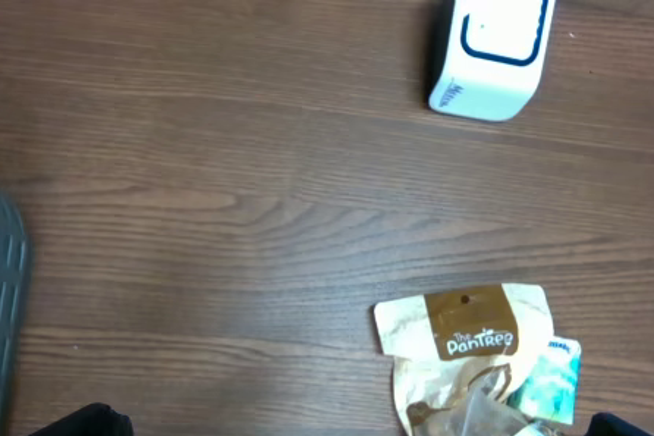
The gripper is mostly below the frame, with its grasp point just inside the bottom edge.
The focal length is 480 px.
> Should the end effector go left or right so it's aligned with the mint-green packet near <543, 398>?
right
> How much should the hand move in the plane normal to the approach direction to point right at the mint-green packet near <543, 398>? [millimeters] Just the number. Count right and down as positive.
[167, 213]
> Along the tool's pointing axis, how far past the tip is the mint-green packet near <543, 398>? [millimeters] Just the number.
250
